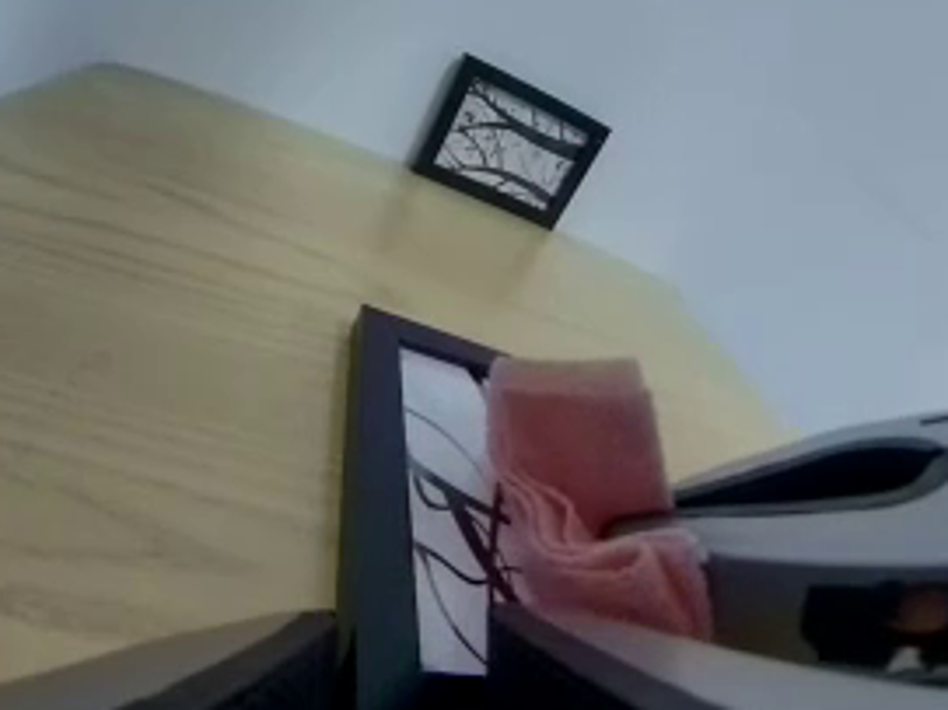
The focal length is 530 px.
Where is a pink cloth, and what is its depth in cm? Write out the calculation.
Location: (575, 428)
Endpoints: (509, 512), (669, 488)
Size in the image = sqrt((669 - 509)^2 + (512 - 488)^2) = 162 px
Actual size: about 4.4 cm
Depth = focal length * actual size / size in the image = 530 * 4.4 / 162 = 14.4 cm
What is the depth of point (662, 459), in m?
0.132
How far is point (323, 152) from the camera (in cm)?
39.1
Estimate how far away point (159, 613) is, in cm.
9.8
